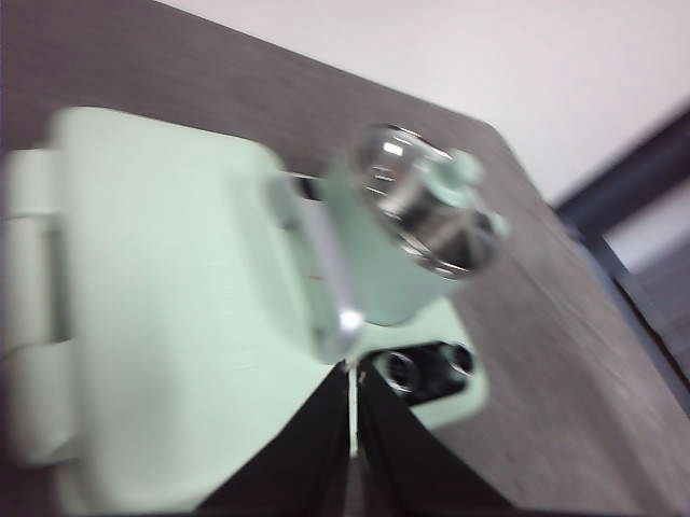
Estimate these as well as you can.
The surface at <136, 455> is at a depth of 8.8in.
Measured from the camera, the closer of the surface at <419, 379> and the surface at <60, 466> is the surface at <60, 466>.
The estimated depth of the surface at <203, 79> from the camera is 22.2in.
The depth at the surface at <427, 184> is 15.0in.
The camera sees the surface at <664, 420> at a depth of 29.9in.
Measured from the camera, the surface at <133, 493> is 8.5in away.
